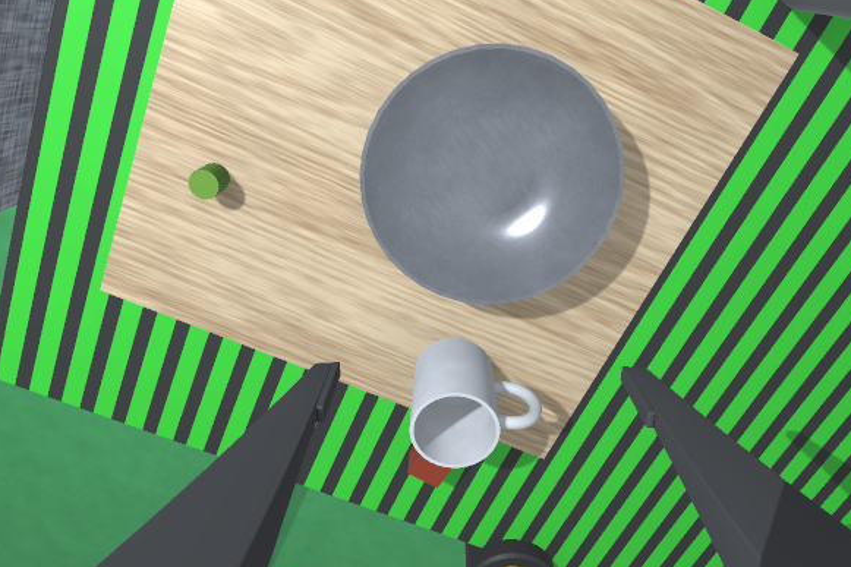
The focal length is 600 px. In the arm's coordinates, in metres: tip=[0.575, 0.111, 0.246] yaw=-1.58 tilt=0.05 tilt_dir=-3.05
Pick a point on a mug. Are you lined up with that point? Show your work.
Mug: pixel (462, 418)
Spot straight below the gripper: (458, 157)
Gap right in the image ≈ 0.006 m
Gap up in the image ≈ -0.218 m
Image right, in the arm's axes = (cos(yaw), sin(yaw)) = (cos(-1.58), sin(-1.58)) = (-0.009, -1.000)
Image up, in the arm's axes = (-sin(yaw), cos(yaw)) = (1.000, -0.009)
Move = gap right × image right + gap up × image up = 0.006 × (-0.009, -1.000) + (-0.218) × (1.000, -0.009) = (-0.218, -0.004) m
New position = tip + move = (0.575, 0.111) + (-0.218, -0.004) = (0.357, 0.107) m
Distance to move = √((-0.218)² + (-0.004)²) = 0.218 m
Lined up (within 0.02 m)? 0.218 ≥ 0.02, so no
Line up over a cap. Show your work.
Cap: pixel (208, 180)
Spot straight below the gripper: (458, 157)
Gap right in the image ≈ -0.183 m
Gap up in the image ≈ -0.015 m
Image right, in the arm's axes = (cos(yaw), sin(yaw)) = (cos(-1.58), sin(-1.58)) = (-0.009, -1.000)
Image up, in the arm's axes = (-sin(yaw), cos(yaw)) = (1.000, -0.009)
Move = gap right × image right + gap up × image up = -0.183 × (-0.009, -1.000) + (-0.015) × (1.000, -0.009) = (-0.013, 0.183) m
New position = tip + move = (0.575, 0.111) + (-0.013, 0.183) = (0.562, 0.294) m
Distance to move = √((-0.013)² + 0.183²) = 0.183 m
Lined up already (within 0.02 m)? 0.183 ≥ 0.02, so no
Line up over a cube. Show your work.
Cube: pixel (426, 469)
Spot straight below the gripper: (458, 157)
Gap right in the image ≈ -0.025 m
Gap up in the image ≈ -0.269 m
Image right, in the arm's axes = (cos(yaw), sin(yaw)) = (cos(-1.58), sin(-1.58)) = (-0.009, -1.000)
Image up, in the arm's axes = (-sin(yaw), cos(yaw)) = (1.000, -0.009)
Move = gap right × image right + gap up × image up = -0.025 × (-0.009, -1.000) + (-0.269) × (1.000, -0.009) = (-0.269, 0.027) m
New position = tip + move = (0.575, 0.111) + (-0.269, 0.027) = (0.306, 0.138) m
Distance to move = √((-0.269)² + 0.027²) = 0.270 m
Lined up already (within 0.02 m)? 0.270 ≥ 0.02, so no
